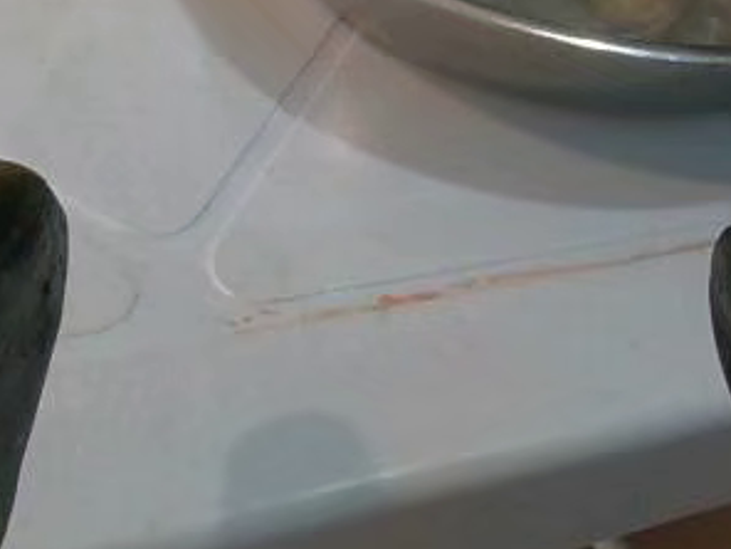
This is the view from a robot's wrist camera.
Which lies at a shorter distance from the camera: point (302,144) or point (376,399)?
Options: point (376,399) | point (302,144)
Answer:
point (376,399)
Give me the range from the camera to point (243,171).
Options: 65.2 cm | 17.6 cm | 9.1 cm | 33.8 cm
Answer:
17.6 cm
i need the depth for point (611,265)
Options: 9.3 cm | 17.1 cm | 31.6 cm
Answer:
17.1 cm
